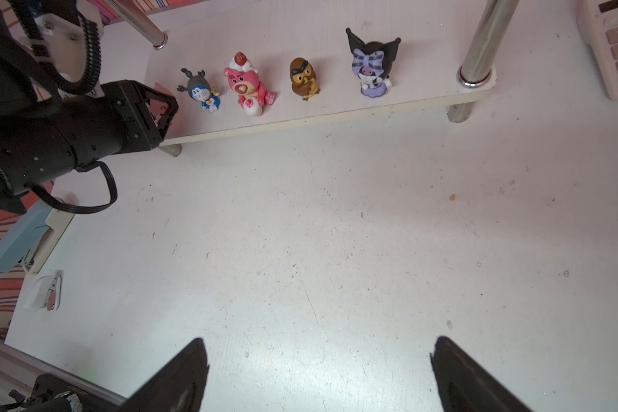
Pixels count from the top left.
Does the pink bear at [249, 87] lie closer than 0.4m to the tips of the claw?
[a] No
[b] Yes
b

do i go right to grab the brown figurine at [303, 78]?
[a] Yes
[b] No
b

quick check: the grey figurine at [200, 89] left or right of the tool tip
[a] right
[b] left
b

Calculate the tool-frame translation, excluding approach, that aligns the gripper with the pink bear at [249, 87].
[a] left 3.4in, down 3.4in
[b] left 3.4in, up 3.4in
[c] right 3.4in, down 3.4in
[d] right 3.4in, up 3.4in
b

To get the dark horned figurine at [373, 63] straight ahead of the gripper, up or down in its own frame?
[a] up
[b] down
a

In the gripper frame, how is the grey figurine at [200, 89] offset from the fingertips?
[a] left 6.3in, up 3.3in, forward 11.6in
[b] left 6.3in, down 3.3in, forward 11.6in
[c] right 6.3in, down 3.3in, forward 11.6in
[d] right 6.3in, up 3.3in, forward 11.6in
a

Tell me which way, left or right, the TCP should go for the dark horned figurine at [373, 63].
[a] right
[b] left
a

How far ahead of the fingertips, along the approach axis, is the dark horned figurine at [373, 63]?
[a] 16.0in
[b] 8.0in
b

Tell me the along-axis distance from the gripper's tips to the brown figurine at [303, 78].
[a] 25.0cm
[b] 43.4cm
a

